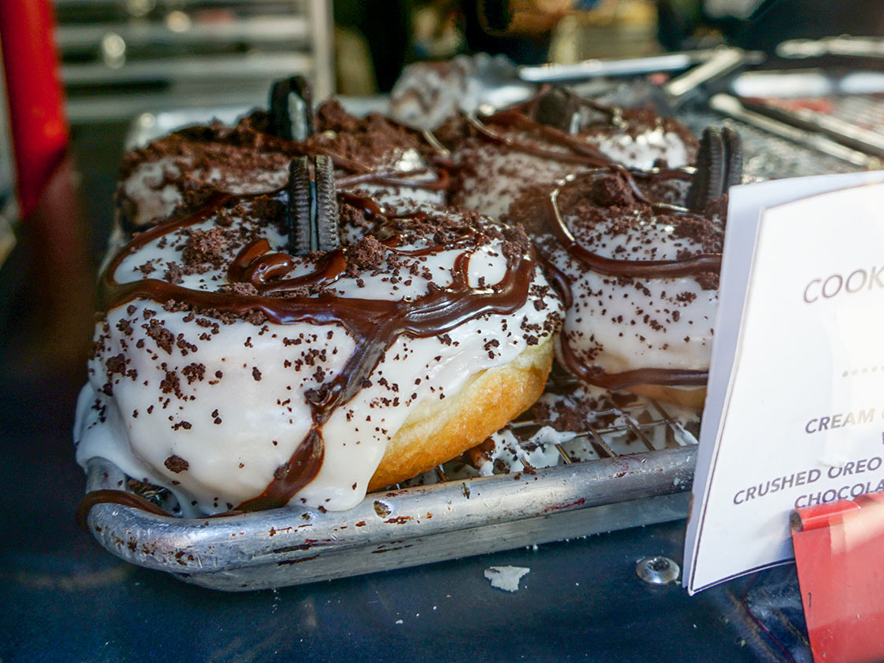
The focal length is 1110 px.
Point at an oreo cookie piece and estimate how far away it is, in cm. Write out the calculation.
Pixel: (312, 206)
Opposite edges: (310, 158), (313, 251)
Size in pixels = √((313 − 310)² + (251 − 158)²) = 93 px
Actual size ≈ 2.2 cm
Distance from the camera = focal length × actual size ÷ size in pixels = 1110 × 2.2 ÷ 93 = 26.3 cm
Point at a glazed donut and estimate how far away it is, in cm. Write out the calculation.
Pixel: (309, 348)
Opposite edges: (85, 386), (555, 305)
Size in pixels = √((555 − 85)² + (386 − 305)²) = 477 px
Actual size ≈ 10.9 cm
Distance from the camera = focal length × actual size ÷ size in pixels = 1110 × 10.9 ÷ 477 = 25.4 cm
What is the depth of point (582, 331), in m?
0.300
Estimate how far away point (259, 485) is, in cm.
24.2
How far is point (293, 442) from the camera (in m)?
0.242
